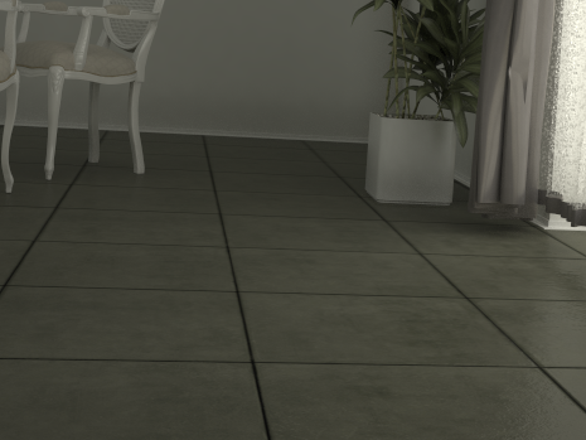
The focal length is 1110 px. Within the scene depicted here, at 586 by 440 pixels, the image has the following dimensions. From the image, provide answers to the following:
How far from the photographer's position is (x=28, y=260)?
3230 mm

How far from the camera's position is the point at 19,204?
4.12 metres

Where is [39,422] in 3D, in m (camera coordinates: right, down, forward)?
(-0.42, 0.33, 1.99)

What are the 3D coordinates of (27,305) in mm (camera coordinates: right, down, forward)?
(-623, 193, 2746)

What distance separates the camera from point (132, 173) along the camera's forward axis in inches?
201

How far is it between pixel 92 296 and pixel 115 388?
70cm

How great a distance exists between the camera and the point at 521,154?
13.1 ft

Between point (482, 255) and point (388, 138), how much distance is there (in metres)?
1.08

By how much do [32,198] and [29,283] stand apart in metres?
1.36

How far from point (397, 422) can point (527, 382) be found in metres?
0.40

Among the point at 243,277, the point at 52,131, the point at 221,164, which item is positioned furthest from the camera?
the point at 221,164

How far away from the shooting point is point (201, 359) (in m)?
2.39

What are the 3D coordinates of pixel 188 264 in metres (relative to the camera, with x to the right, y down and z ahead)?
(-0.30, 0.12, 3.29)

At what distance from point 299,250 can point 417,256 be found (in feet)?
1.23

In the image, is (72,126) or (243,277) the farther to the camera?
(72,126)

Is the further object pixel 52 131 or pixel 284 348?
pixel 52 131

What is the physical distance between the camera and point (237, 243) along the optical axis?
3630mm

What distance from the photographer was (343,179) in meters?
5.33

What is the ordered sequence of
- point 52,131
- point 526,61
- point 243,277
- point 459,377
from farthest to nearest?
point 52,131, point 526,61, point 243,277, point 459,377

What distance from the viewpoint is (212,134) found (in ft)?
23.2

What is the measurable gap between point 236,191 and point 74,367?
2504mm

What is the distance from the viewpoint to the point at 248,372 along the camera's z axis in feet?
7.62

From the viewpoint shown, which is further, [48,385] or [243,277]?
[243,277]
